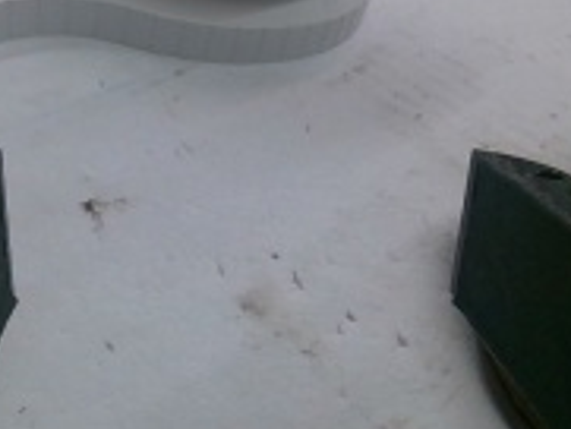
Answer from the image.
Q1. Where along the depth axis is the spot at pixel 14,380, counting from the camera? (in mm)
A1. 142mm

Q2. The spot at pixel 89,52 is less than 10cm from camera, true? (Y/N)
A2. N

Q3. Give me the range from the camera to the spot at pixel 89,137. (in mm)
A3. 203mm

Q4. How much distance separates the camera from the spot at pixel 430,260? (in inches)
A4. 8.2in

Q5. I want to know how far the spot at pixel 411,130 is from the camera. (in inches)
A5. 10.1in

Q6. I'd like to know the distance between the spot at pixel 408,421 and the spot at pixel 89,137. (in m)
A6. 0.118m

